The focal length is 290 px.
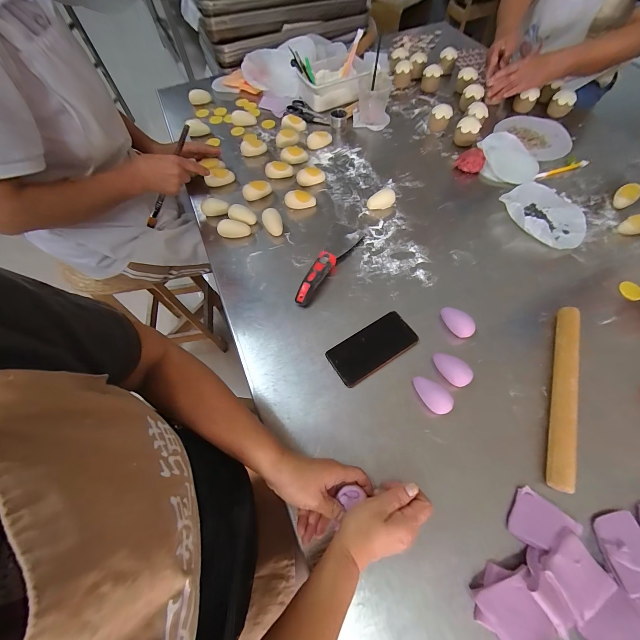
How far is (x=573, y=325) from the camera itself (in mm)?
498

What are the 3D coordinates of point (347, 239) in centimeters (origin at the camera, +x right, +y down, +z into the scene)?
(6.1, -17.7, 63.0)

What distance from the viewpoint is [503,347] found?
51.2 cm

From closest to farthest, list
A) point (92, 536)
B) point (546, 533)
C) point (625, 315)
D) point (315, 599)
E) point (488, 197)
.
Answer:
point (92, 536), point (315, 599), point (546, 533), point (625, 315), point (488, 197)

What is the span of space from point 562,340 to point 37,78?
94.7cm

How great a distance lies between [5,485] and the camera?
0.477 ft

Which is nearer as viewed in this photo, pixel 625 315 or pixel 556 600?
pixel 556 600

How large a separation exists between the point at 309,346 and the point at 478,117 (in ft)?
2.610

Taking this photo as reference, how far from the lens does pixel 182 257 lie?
0.701m

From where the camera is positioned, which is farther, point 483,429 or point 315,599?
point 483,429

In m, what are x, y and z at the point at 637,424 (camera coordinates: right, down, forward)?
(0.510, 0.168, 0.464)

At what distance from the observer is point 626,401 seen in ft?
1.578

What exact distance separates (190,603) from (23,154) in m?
0.614

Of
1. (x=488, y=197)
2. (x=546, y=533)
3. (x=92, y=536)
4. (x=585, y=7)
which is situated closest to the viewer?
(x=92, y=536)

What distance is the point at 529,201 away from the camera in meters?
0.673

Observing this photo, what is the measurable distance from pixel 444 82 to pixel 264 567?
1378 mm

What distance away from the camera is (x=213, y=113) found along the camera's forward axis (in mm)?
915

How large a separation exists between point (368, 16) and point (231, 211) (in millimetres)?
998

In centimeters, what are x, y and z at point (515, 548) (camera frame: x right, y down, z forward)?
(26.1, 30.6, 38.6)

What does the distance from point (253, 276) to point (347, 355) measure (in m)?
0.261

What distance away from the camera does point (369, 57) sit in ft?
3.297

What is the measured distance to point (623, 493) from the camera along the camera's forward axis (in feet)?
1.361

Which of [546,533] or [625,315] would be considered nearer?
[546,533]
